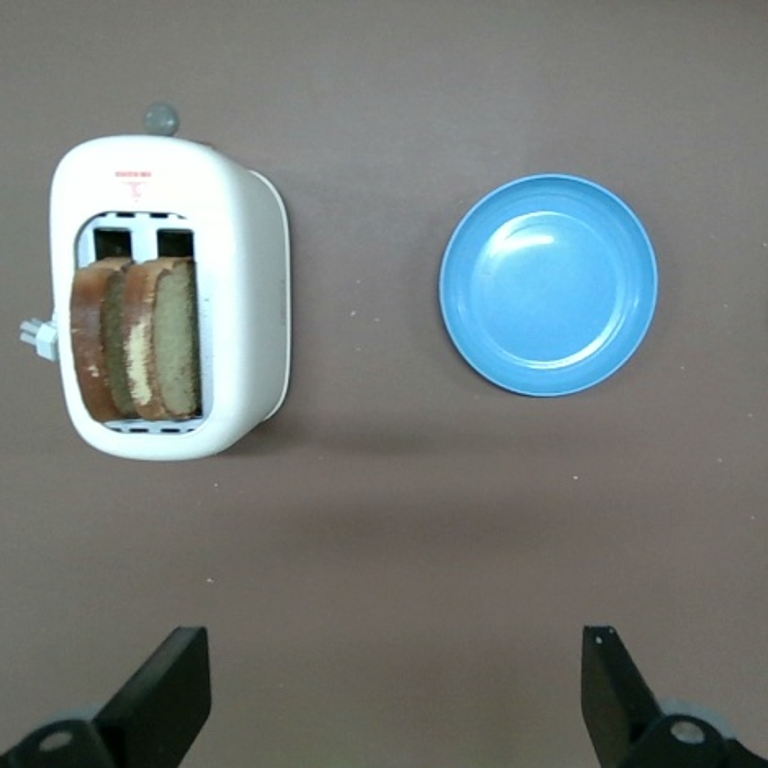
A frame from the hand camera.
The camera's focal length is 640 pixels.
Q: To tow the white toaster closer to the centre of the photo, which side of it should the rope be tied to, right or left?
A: right
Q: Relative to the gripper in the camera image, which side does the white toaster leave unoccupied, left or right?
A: right
